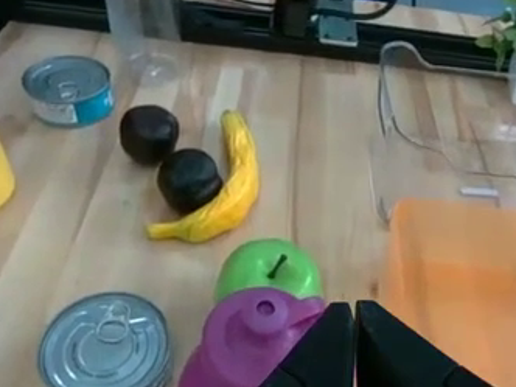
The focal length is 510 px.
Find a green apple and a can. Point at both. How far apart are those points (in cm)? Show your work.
Green apple: pixel (271, 263), depth ≈ 35.7 cm
Can: pixel (104, 355), depth ≈ 34.1 cm
Difference in the image plane ≈ 12.7 cm
Depth difference = 35.7 - 34.1 = 1.6 cm
Straight-line distance = sqrt(difference in the image plane^2 + depth difference^2) = sqrt(12.7^2 + 1.6^2) = 12.8 cm
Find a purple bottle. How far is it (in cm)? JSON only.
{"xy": [260, 319], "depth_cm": 18.2}
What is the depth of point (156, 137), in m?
0.47
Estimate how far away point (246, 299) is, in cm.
18.9
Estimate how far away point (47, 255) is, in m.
0.42
